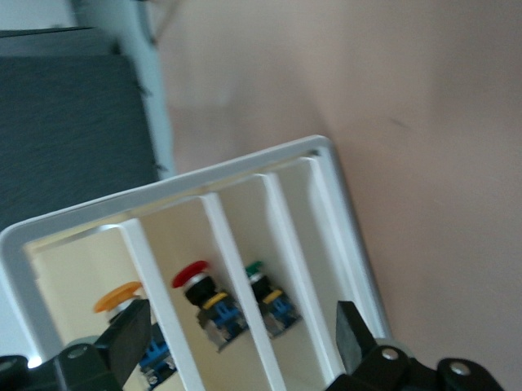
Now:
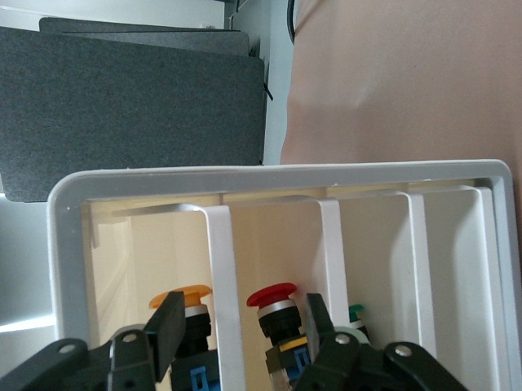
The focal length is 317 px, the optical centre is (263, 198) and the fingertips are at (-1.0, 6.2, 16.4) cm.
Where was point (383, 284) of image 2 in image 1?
[268, 241]
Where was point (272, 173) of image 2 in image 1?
[160, 187]
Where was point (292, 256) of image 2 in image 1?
[196, 240]
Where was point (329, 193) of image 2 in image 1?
[209, 188]
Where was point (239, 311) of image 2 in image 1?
[168, 294]
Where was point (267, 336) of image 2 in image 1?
[195, 304]
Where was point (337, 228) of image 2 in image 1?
[221, 212]
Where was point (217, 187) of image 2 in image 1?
[122, 208]
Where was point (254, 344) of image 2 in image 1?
[186, 313]
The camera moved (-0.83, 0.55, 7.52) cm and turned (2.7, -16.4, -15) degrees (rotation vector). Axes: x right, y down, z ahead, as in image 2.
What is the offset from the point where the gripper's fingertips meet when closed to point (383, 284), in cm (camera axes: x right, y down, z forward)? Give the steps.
Same point in image 1: (268, 241)
Lens distortion: small
Corrected for the turn = (268, 241) rotated by (-2.7, 16.4, 15) degrees = (347, 270)
Disparity in x = 347 - 383 = -36 px
Pixels from centre = 347 - 263 = 84 px
Depth = (focal length * move right - pixels from centre * move ahead) / disparity = (317 * (-0.83) - 84 * 7.52) / (-36) = (-263.11 - 631.68) / (-36) = -894.79 / (-36) = 24.9 cm
Right of the camera = (x - centre x) * depth / focal length = (383 - 263) * 24.9 / 317 = 9.4 cm
Down from the camera = (y - centre y) * depth / focal length = (284 - 198) * 24.9 / 317 = 6.8 cm
Offset = (right, down, depth) - fingertips = (9.4, 6.8, 24.9) - (-1.0, 6.2, 16.4) = (10.4, 0.6, 8.5) cm
Is that point where the fingertips would close? no
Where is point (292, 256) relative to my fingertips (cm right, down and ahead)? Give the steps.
Same point in image 1: (196, 240)
Lens distortion: small
Corrected for the turn = (196, 240) rotated by (-2.7, 16.4, 15) degrees = (276, 247)
Disparity in x = 276 - 292 = -16 px
Pixels from centre = 276 - 263 = 13 px
Depth = (focal length * move right - pixels from centre * move ahead) / disparity = (317 * (-0.83) - 13 * 7.52) / (-16) = (-263.11 - 97.76) / (-16) = -360.87 / (-16) = 22.6 cm
Right of the camera = (x - centre x) * depth / focal length = (292 - 263) * 22.6 / 317 = 2.1 cm
Down from the camera = (y - centre y) * depth / focal length = (256 - 198) * 22.6 / 317 = 4.1 cm
Offset = (right, down, depth) - fingertips = (2.1, 4.1, 22.6) - (-1.0, 6.2, 16.4) = (3.1, -2.1, 6.2) cm
Is that point where the fingertips would close? no
